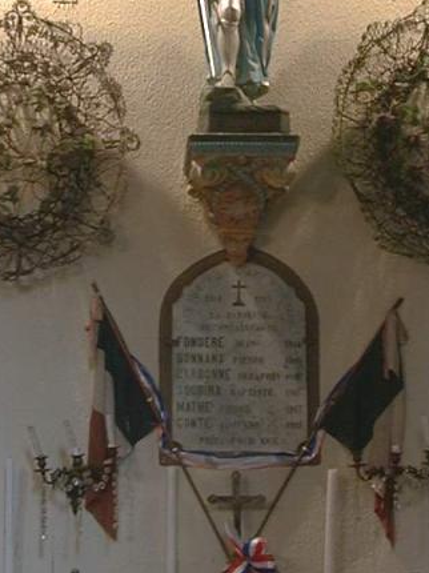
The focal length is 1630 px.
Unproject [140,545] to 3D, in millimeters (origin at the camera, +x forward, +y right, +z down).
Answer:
(5914, -261, 916)

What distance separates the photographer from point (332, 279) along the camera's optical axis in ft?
20.0

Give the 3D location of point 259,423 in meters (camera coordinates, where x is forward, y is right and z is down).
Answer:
(5.97, 0.16, 0.49)

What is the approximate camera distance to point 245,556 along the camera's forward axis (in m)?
5.75

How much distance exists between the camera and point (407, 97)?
607cm

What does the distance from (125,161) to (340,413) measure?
1231mm

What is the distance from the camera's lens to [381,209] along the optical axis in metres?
6.06

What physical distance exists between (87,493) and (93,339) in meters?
0.55

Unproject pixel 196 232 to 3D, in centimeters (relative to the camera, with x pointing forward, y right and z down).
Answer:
(610, -7, -20)

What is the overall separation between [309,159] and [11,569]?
1.84 meters

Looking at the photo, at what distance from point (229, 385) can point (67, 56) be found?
1389mm

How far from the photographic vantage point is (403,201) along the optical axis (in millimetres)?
6014

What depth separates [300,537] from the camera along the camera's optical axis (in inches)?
234

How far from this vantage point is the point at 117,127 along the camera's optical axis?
614 cm

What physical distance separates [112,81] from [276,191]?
0.80 meters

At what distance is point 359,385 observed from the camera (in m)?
5.97

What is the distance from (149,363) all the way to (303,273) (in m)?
0.66

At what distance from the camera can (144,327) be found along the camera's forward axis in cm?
604
